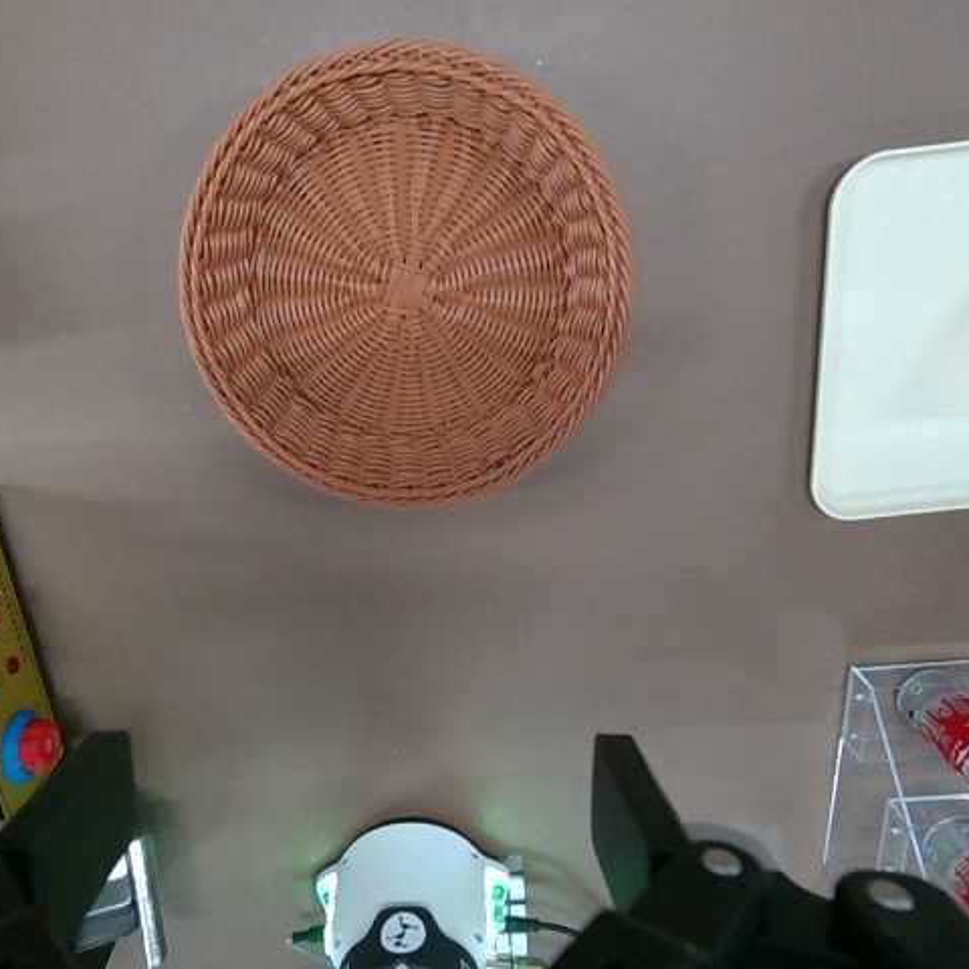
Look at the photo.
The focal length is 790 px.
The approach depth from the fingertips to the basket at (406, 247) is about 15.7 inches.
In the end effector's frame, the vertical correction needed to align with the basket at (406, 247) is 6.2 inches up.
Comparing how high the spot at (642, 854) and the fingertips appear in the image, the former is lower.
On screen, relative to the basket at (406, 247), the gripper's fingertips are lower.
